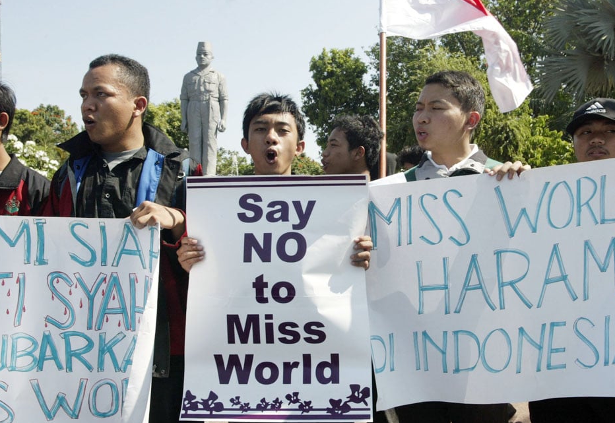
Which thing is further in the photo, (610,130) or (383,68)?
(383,68)

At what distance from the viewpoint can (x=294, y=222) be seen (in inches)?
95.3

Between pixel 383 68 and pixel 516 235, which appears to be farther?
pixel 383 68

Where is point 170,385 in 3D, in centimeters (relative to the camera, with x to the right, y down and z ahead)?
(-51, 65, 246)

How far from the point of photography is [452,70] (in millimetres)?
2827

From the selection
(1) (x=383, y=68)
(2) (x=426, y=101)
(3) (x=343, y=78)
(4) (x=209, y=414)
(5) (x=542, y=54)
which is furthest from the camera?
(3) (x=343, y=78)

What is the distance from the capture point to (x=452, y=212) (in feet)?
8.30

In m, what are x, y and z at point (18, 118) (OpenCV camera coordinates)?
(-21.79, -7.02, 49.77)

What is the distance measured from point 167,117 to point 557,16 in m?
29.4

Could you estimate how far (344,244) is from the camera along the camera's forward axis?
241 centimetres

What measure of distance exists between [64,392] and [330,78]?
3297cm

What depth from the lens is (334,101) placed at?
34234 millimetres

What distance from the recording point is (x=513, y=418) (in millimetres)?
4232

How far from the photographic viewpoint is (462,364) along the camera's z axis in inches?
96.6

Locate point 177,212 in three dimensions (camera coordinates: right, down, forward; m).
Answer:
(-0.49, 0.00, 2.50)

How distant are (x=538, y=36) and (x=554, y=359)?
34052 mm

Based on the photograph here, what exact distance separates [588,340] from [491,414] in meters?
0.45

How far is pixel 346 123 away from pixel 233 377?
193 cm

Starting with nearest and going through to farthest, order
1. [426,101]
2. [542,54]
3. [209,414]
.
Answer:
[209,414] → [426,101] → [542,54]

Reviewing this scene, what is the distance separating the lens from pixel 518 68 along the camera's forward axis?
13.5ft

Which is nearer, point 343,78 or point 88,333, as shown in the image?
point 88,333

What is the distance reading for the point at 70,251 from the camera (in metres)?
2.48

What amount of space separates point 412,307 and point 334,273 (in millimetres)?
353
